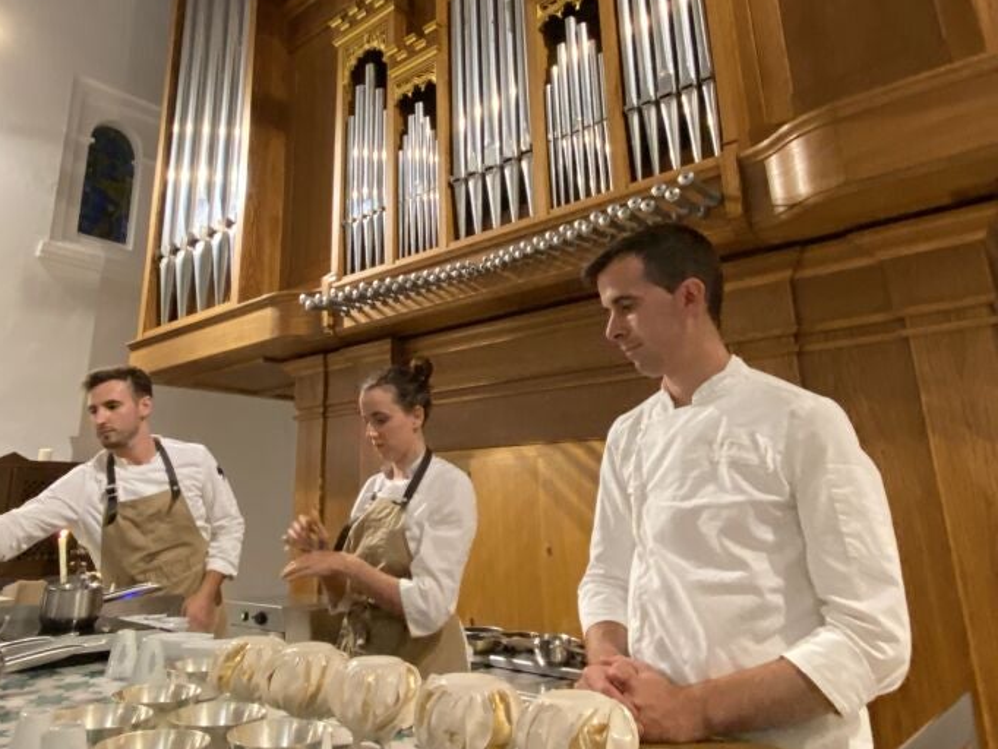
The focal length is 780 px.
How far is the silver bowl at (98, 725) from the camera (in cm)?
129.3
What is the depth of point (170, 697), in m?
1.37
